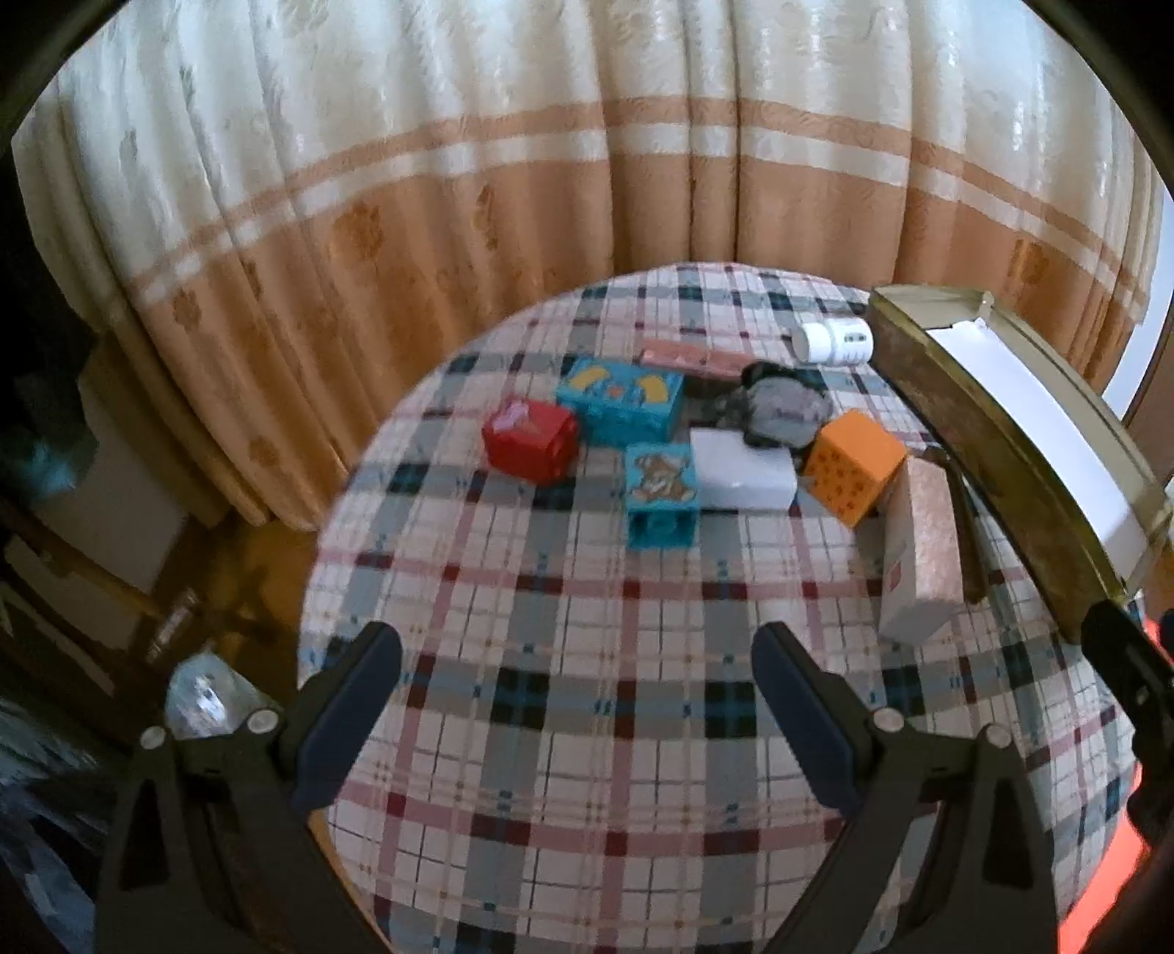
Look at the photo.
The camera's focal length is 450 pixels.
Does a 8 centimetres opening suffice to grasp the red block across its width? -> Yes.
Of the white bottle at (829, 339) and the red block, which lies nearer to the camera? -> The red block.
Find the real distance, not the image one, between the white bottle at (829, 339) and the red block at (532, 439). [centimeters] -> 21.8 centimetres.
